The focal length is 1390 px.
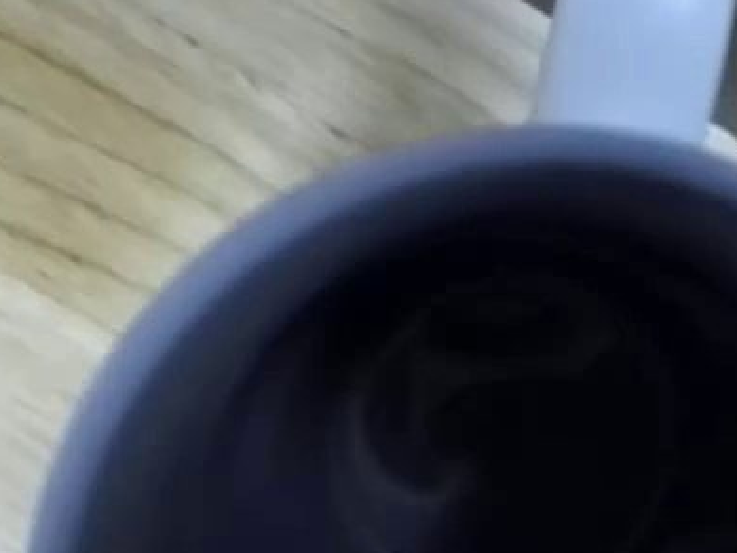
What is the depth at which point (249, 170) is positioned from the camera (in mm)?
253

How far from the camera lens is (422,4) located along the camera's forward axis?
0.25 m

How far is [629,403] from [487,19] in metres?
0.07

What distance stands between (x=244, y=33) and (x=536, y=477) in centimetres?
9.3

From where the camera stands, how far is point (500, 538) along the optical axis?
0.807 feet

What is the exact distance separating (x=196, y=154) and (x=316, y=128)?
2.1 cm

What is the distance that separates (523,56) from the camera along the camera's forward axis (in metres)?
0.25

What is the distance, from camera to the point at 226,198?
25.3cm

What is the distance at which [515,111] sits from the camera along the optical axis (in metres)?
0.25

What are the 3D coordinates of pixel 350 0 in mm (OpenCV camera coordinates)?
(-2, -48, 249)

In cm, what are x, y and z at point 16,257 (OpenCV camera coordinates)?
(-6.0, -0.3, 25.6)

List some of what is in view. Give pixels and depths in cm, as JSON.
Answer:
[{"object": "mug", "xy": [504, 413], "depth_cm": 24.4}]

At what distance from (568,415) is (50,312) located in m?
0.09

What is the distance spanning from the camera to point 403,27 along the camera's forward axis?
249mm

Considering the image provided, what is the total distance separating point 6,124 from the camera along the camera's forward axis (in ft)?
0.83
